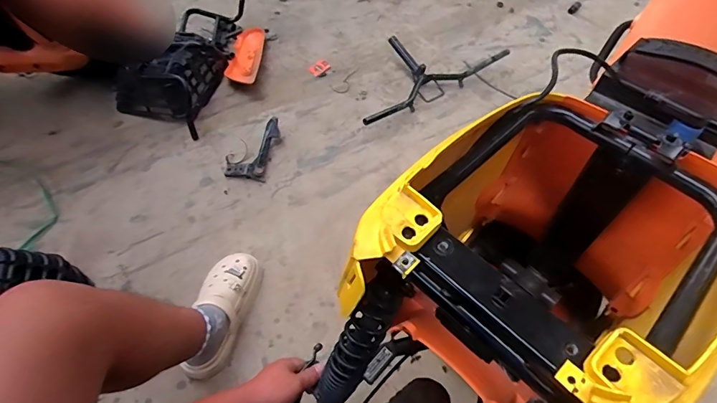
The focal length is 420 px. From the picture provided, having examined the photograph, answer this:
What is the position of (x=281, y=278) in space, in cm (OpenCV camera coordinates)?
(-18.4, 18.4, 100.4)

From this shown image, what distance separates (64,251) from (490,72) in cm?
137.2

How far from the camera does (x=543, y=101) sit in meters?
0.44

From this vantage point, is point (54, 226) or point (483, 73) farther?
point (483, 73)

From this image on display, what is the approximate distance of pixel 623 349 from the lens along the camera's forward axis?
0.27 m

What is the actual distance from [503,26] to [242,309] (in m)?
1.43

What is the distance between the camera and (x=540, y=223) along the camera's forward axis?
60.5 cm

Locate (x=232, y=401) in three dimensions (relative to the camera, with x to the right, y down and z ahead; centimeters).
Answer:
(-15.7, 25.1, 52.7)

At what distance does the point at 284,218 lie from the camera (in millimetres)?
1104

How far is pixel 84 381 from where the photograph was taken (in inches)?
17.13

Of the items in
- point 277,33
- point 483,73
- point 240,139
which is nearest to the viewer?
point 240,139

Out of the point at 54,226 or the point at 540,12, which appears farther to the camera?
the point at 540,12

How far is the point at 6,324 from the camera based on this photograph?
0.41 m

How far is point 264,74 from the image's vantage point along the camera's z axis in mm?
1435

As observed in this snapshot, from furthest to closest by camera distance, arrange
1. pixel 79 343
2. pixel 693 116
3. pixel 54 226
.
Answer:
pixel 54 226 > pixel 693 116 > pixel 79 343

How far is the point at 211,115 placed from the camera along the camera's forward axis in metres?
1.29

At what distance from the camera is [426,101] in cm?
137.7

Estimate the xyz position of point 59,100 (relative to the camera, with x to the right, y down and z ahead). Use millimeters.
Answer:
(-956, -325, 1348)

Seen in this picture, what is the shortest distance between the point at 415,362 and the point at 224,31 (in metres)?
1.29

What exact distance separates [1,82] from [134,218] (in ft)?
2.32

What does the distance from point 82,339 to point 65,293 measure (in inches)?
2.13

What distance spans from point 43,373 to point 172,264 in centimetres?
62.4

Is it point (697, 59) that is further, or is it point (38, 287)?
point (697, 59)
